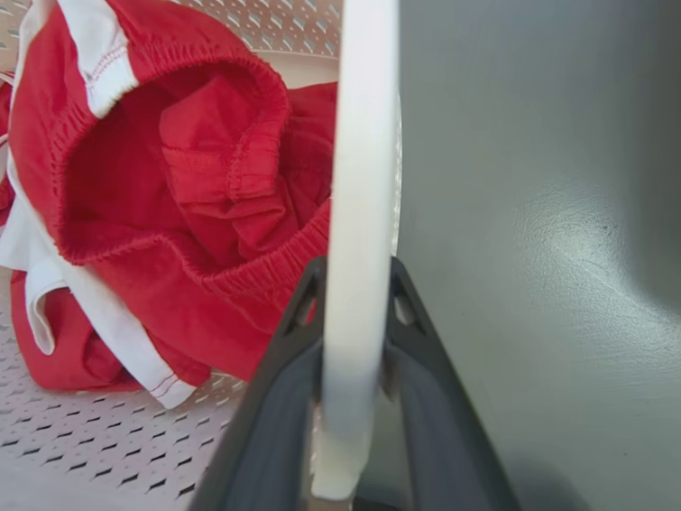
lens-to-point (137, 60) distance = 147 mm
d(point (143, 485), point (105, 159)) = 131 mm
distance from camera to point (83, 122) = 153 mm
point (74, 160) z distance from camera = 166 mm
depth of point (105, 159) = 177 mm
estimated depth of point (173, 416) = 209 mm
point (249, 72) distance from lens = 161 mm
